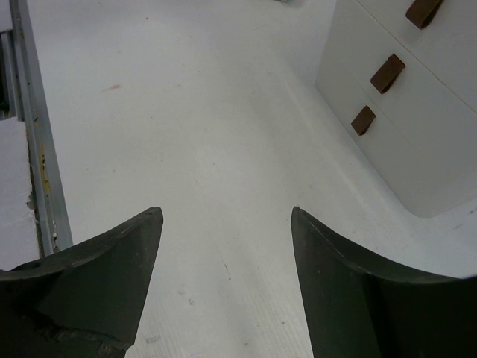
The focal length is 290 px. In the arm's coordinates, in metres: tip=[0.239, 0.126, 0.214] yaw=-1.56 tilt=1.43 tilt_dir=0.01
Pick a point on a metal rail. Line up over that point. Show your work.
Metal rail: at (33, 149)
Spot straight below the gripper: (230, 291)
Error right in the picture ≈ -0.289 m
Error up in the picture ≈ 0.194 m
Picture right, in the arm's axes = (cos(yaw), sin(yaw)) = (cos(-1.56), sin(-1.56)) = (0.011, -1.000)
Picture up, in the arm's axes = (-sin(yaw), cos(yaw)) = (1.000, 0.011)
Move = error right × picture right + error up × picture up = -0.289 × (0.011, -1.000) + 0.194 × (1.000, 0.011) = (0.191, 0.291) m
Target = tip + move = (0.239, 0.126) + (0.191, 0.291) = (0.430, 0.417) m
Distance to move = √(0.191² + 0.291²) = 0.348 m
Lined up already (within 0.02 m)? 0.348 ≥ 0.02, so no
